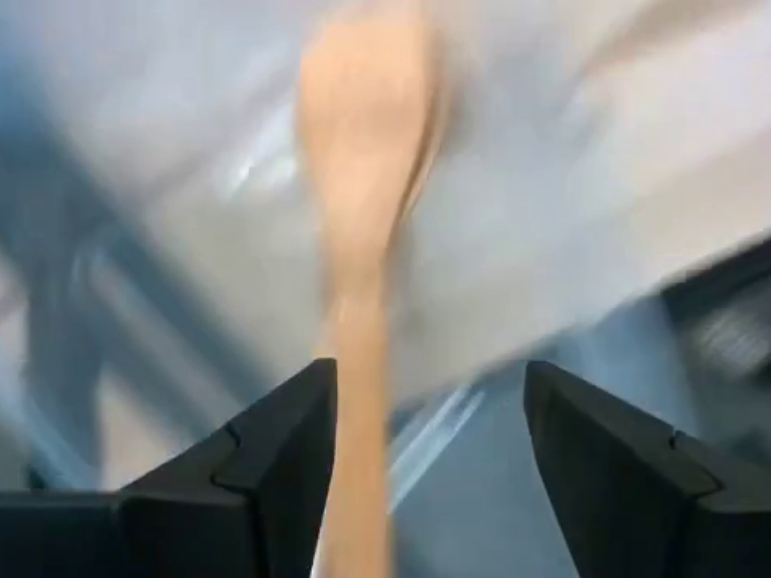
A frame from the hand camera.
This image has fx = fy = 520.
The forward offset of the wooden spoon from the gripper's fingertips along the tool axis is six inches.
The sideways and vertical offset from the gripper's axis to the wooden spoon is one inch to the left and three inches up.
